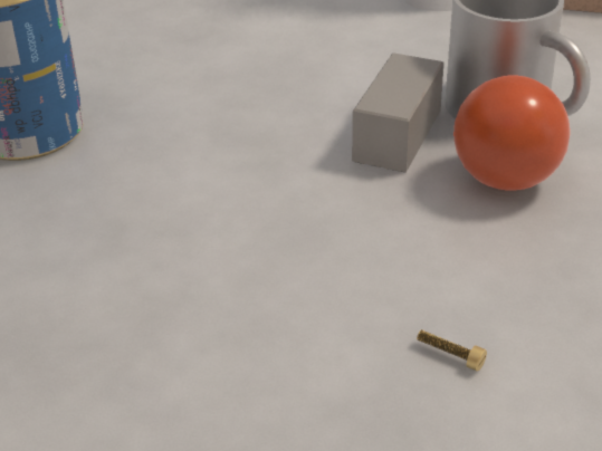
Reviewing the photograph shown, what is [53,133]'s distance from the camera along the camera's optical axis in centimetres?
64.2

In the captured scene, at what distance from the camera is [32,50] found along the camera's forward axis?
0.605 m

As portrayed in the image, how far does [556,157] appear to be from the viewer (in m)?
0.581

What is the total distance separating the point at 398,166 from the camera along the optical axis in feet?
2.058

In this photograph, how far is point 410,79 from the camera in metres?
0.642

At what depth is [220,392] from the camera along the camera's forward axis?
1.604ft

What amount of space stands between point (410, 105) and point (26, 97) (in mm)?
229

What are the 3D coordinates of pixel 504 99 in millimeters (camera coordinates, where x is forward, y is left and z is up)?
(573, -113, 70)

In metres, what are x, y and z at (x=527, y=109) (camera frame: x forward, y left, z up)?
(0.569, -0.125, 0.064)

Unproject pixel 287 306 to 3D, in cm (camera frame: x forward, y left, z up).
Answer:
(53.6, 0.7, -4.2)

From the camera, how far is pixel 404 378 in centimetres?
49.3

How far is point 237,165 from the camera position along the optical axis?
639 millimetres

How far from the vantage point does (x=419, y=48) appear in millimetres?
755

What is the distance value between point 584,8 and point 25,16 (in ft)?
1.415
